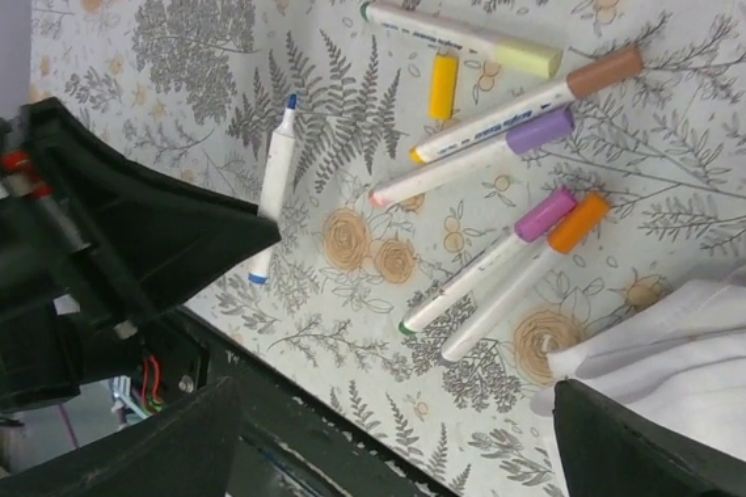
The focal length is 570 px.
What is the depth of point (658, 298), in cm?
25.8
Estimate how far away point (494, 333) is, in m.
0.31
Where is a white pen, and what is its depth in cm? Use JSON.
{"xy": [551, 125], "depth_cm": 26.6}
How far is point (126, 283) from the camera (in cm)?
27.1
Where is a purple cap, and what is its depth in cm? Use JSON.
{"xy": [559, 203], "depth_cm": 26.9}
